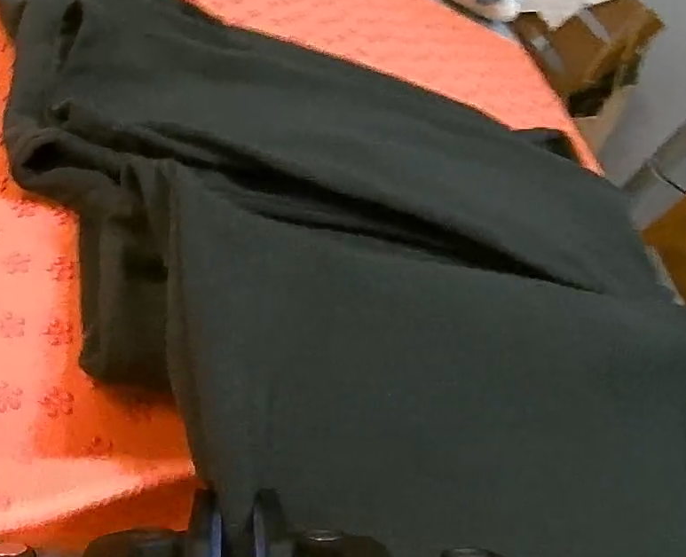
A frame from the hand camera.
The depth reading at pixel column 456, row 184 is 38.8 cm.
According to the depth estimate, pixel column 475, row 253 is 36.4 cm from the camera.
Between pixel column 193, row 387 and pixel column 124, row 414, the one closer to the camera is pixel column 193, row 387.
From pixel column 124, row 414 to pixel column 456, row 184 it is 24.5 cm.
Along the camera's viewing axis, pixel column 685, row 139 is 129.6 cm out.
